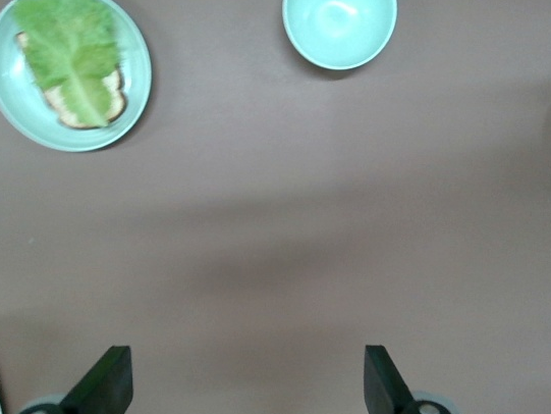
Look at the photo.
The camera is separated from the spot at pixel <336, 208> by 56.0 centimetres.
From the spot at pixel <141, 309> to the spot at pixel <438, 12> it is 58.4 centimetres.
Measured from the camera, the spot at pixel <333, 396> is 61.8 centimetres away.
The picture puts the spot at pixel <141, 309> at a depth of 57.8 centimetres.
The camera sees the spot at pixel <86, 180> at a depth of 53.9 centimetres.
